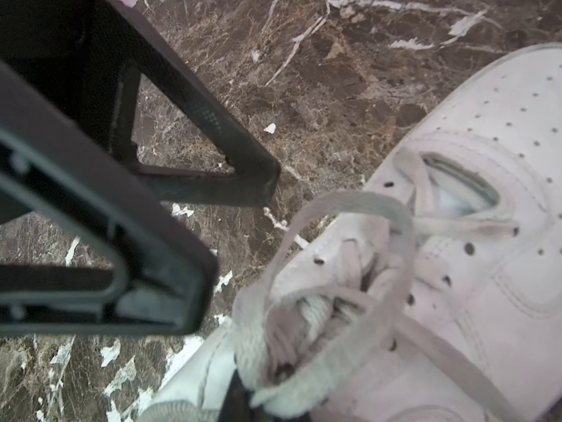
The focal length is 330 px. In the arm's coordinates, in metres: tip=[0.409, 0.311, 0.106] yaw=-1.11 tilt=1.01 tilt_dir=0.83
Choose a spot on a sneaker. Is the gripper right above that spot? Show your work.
Sneaker: at (437, 319)
Where the gripper would land: (355, 375)
Gap right in the image ≈ 0.047 m
Gap up in the image ≈ 0.017 m
Image right, in the arm's axes = (cos(yaw), sin(yaw)) = (cos(-1.11), sin(-1.11)) = (0.445, -0.896)
Image up, in the arm's axes = (-sin(yaw), cos(yaw)) = (0.896, 0.445)
Move = gap right × image right + gap up × image up = 0.047 × (0.445, -0.896) + 0.017 × (0.896, 0.445) = (0.036, -0.035) m
Goal = tip + move = (0.409, 0.311) + (0.036, -0.035) = (0.445, 0.276) m
Length of the move = √(0.036² + (-0.035)²) = 0.050 m
Lined up (within 0.02 m)? 0.050 ≥ 0.02, so no
